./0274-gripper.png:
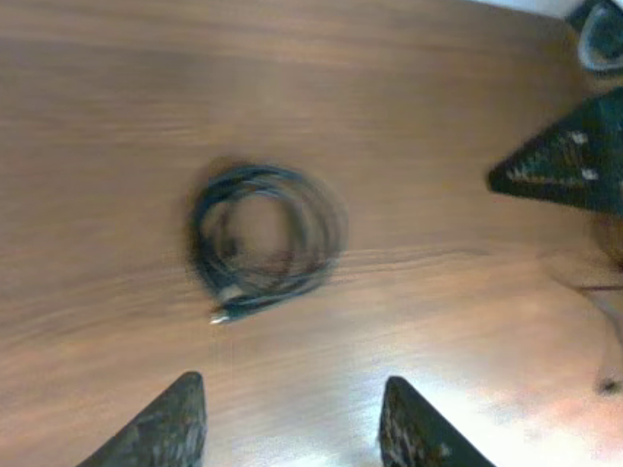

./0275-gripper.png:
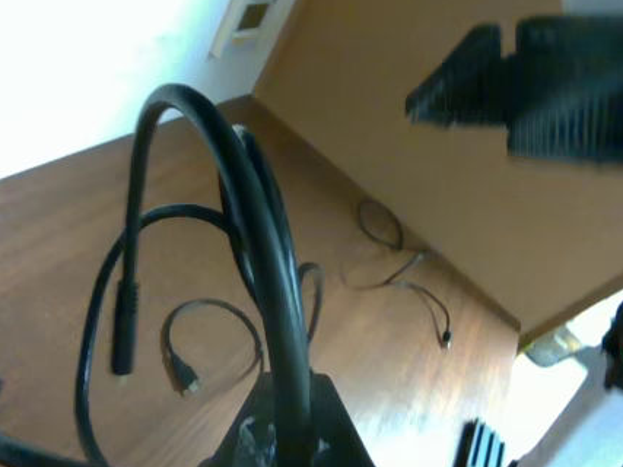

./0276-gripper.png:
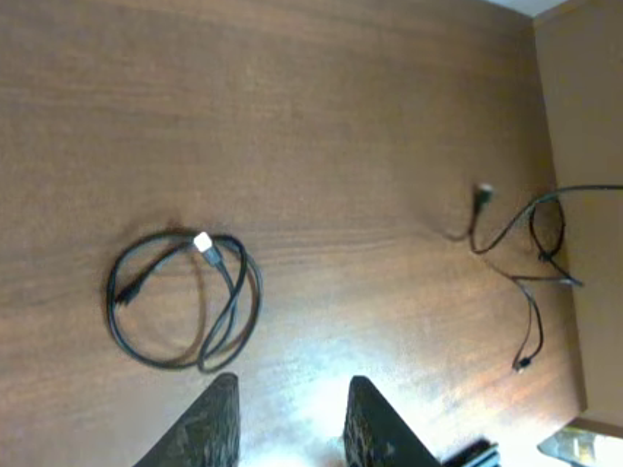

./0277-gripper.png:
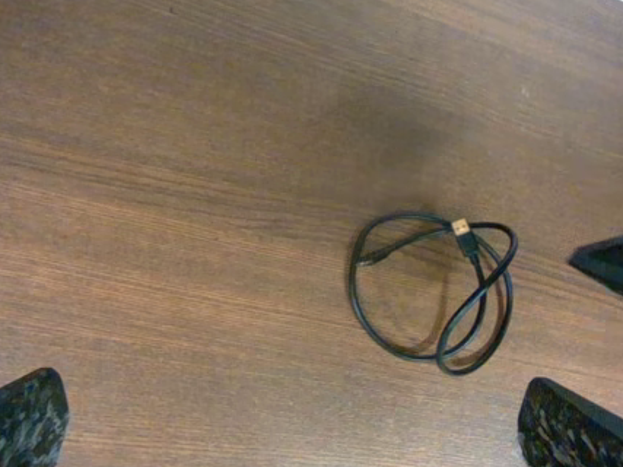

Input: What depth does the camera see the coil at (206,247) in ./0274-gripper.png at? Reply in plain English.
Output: It's 46.8 cm away.
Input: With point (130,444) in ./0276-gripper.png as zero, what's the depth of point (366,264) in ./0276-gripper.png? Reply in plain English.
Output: by 19.8 cm
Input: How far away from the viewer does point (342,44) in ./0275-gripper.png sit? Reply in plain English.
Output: About 97.8 cm from the camera.
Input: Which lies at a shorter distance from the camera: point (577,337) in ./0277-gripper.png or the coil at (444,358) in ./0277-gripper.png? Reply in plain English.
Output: The coil at (444,358) in ./0277-gripper.png is nearer the lens.
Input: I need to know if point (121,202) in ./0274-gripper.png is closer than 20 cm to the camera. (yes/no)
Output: No
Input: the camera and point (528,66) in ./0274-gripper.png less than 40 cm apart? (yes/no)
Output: No
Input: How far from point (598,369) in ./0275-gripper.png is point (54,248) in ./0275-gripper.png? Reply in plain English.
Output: About 61.9 cm apart.
